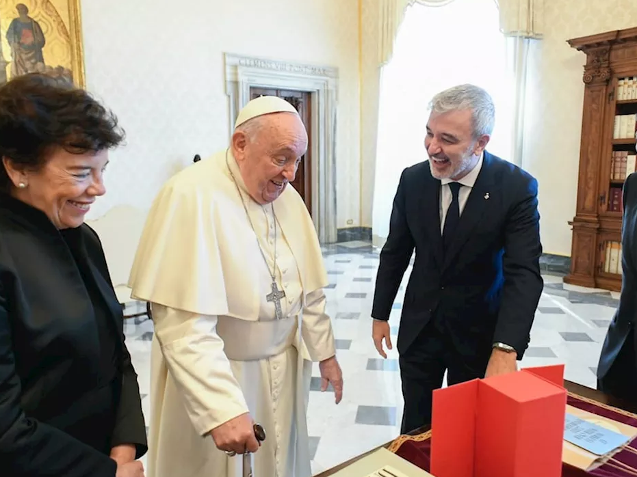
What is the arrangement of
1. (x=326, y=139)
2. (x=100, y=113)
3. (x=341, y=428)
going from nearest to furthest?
(x=100, y=113) → (x=341, y=428) → (x=326, y=139)

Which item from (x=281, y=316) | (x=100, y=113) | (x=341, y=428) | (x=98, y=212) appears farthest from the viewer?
(x=98, y=212)

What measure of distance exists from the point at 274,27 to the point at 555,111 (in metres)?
4.15

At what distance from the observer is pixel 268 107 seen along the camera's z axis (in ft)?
5.05

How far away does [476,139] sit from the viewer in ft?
5.74

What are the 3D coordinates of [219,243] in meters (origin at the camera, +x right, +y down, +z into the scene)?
(-0.28, 0.01, 1.55)

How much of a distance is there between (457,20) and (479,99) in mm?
6398

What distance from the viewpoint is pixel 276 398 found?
1744 mm

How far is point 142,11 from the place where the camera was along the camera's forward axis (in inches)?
273

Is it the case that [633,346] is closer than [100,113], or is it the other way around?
[100,113]

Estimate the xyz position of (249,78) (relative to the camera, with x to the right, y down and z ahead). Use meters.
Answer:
(-0.97, -2.26, 7.88)

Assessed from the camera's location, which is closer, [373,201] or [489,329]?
[489,329]

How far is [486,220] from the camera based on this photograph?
5.88 feet

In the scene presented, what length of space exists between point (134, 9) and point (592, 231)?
596cm

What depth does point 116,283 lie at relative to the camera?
15.6 ft

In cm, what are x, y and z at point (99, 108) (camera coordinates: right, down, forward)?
(-45, -27, 116)

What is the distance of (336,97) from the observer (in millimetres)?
8848

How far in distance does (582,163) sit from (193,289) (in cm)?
545

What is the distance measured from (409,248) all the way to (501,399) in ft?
3.92

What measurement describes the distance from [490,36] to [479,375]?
616 cm

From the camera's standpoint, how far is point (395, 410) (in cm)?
325

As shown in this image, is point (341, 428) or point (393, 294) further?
point (341, 428)

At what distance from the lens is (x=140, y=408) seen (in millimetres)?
1386
